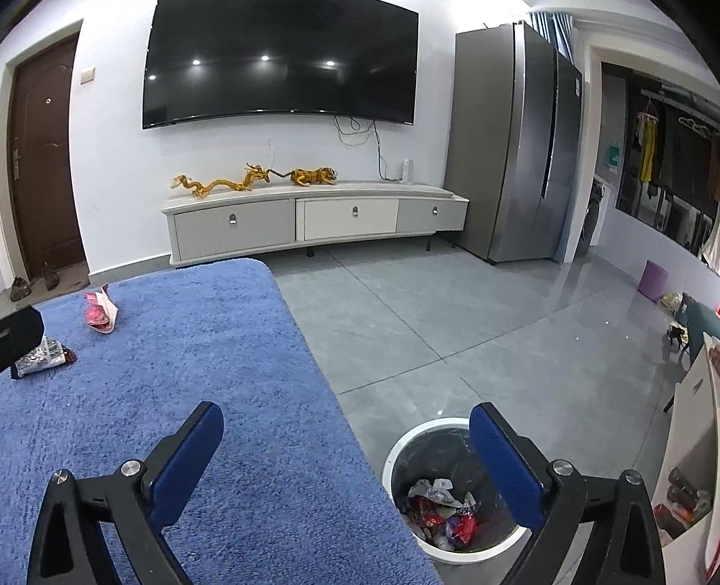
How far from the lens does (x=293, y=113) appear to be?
1.369 metres

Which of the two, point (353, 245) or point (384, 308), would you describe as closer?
point (384, 308)

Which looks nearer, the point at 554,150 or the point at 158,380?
the point at 158,380

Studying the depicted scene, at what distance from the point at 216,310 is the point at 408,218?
1.586 metres

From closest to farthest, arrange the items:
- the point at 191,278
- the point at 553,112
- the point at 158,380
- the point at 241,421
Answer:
the point at 241,421
the point at 158,380
the point at 191,278
the point at 553,112

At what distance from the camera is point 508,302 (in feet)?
4.738

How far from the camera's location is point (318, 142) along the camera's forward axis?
5.129 ft

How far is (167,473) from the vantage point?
5.7 centimetres

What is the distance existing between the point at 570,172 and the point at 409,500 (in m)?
2.535

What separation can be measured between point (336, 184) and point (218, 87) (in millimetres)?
873

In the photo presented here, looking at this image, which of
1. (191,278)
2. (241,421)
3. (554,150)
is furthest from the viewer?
(554,150)

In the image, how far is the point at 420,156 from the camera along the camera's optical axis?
1.914 metres

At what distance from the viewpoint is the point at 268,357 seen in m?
0.253

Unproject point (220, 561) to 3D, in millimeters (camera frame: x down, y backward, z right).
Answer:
(146, -97, -76)

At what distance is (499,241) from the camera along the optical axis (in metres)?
1.783

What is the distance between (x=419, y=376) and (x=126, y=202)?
1.652m

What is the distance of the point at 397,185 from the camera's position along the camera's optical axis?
1807 millimetres

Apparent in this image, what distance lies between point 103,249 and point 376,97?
181.0cm

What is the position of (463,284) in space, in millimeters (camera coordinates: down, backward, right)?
(-52, -1565, 571)

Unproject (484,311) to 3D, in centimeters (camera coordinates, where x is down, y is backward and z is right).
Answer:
(8.0, -133.4, 59.8)

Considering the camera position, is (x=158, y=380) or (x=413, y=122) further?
(x=413, y=122)

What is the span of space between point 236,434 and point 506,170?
76.71 inches

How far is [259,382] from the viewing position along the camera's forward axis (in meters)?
0.226
